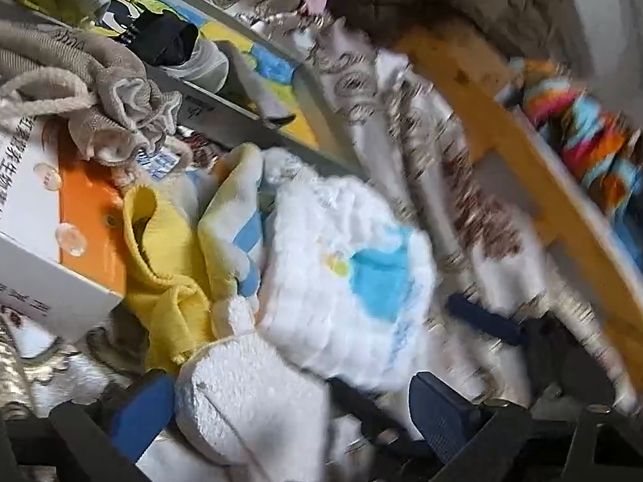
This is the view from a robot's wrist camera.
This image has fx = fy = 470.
Q: Which way should the camera pan to push the white-and-orange box at [32, 216] out of the frame as quickly as possible: left or right?
[a] right
[b] left
A: a
Q: If I flick the yellow cloth at [163, 258] sideways toward whichever left-or-right border of the image is closest, does it go left or right?
[a] right
[b] left
A: b
